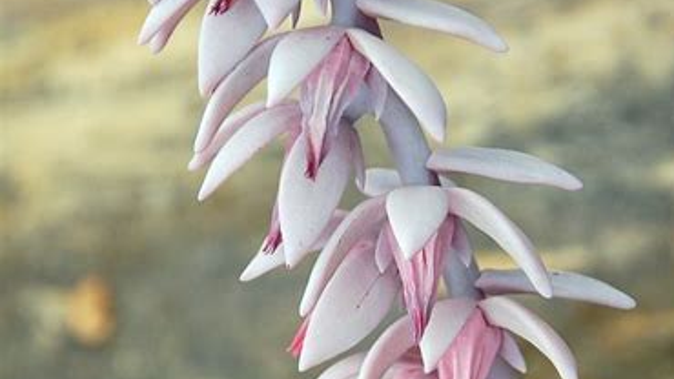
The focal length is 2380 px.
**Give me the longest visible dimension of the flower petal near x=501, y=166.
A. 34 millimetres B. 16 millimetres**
B

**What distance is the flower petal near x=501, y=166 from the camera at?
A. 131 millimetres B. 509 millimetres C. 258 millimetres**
C

